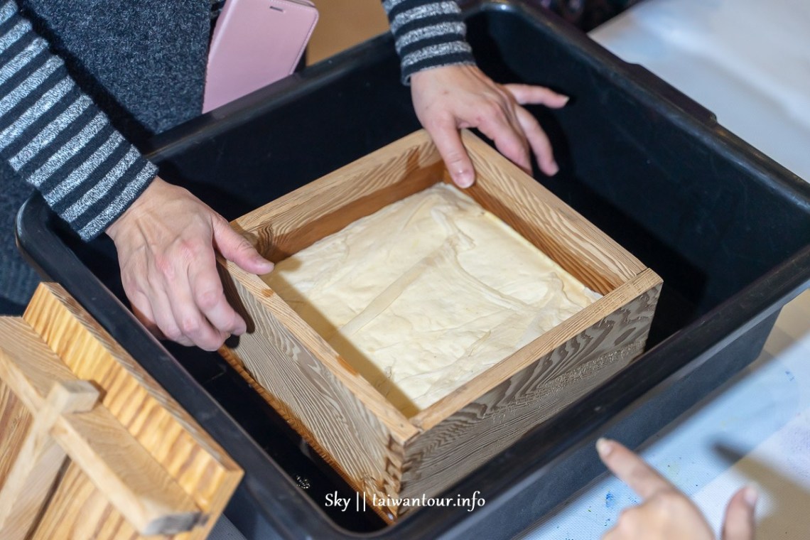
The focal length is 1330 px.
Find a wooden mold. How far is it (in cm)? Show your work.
Pixel: (474, 403)
Opposite edges: (231, 361), (659, 290)
Span in the image = sqrt((659 - 231)^2 + (361 - 290)^2) = 434 px
Actual span: about 37.0 cm
Depth = focal length * actual span / span in the image = 1330 * 37.0 / 434 = 113.4 cm
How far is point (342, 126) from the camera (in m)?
1.386
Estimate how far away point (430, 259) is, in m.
1.233
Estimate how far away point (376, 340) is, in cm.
116.2
